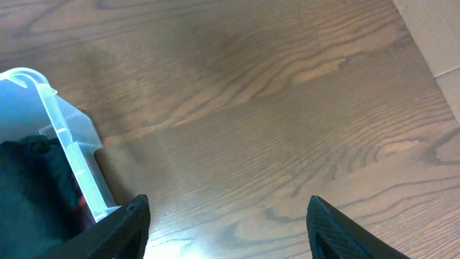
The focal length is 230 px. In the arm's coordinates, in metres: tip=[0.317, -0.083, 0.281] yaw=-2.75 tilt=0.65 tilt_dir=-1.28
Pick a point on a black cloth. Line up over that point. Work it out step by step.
Black cloth: pixel (27, 234)
Spot straight below the gripper: (214, 187)
Gap right in the image ~ -0.203 m
Gap up in the image ~ -0.046 m
Image right, in the arm's axes = (cos(yaw), sin(yaw)) = (cos(-2.75), sin(-2.75)) = (-0.924, -0.382)
Image up, in the arm's axes = (-sin(yaw), cos(yaw)) = (0.382, -0.924)
Move = gap right * image right + gap up * image up = -0.203 * (-0.924, -0.382) + (-0.046) * (0.382, -0.924) = (0.170, 0.120) m
Goal = tip + move = (0.317, -0.083) + (0.170, 0.120) = (0.487, 0.037) m
Length of the move = sqrt(0.170**2 + 0.120**2) = 0.208 m
Lined up already (within 0.02 m)? 0.208 >= 0.02, so no
